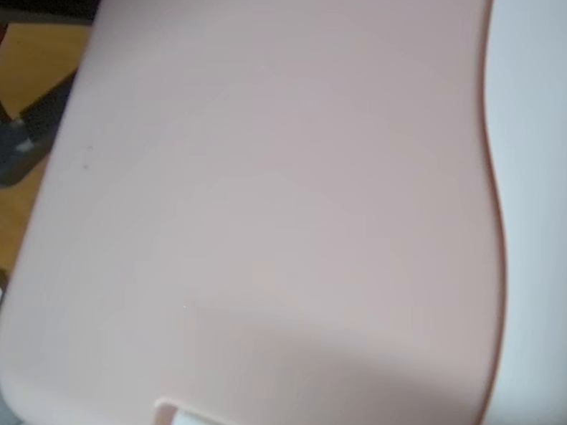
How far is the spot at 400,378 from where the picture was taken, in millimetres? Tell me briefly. Estimated at 69 millimeters.
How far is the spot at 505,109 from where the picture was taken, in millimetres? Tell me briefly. Estimated at 69 millimeters.
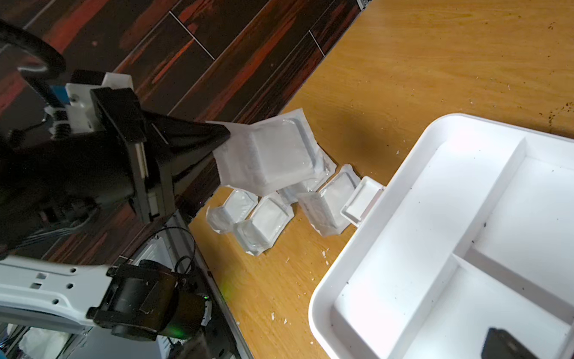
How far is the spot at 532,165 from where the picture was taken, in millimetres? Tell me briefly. Estimated at 192 millimeters.
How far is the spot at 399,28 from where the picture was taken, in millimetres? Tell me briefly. Estimated at 591 millimeters.
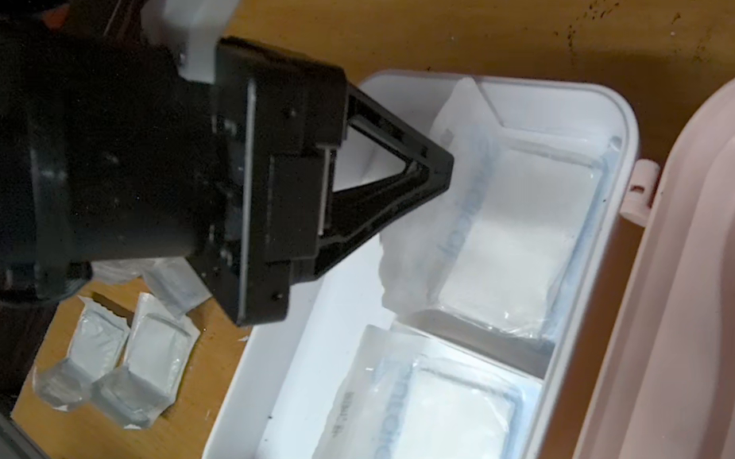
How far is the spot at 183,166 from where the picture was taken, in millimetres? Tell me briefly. Estimated at 154 millimeters.
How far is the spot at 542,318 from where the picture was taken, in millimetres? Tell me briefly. Estimated at 202 millimeters.
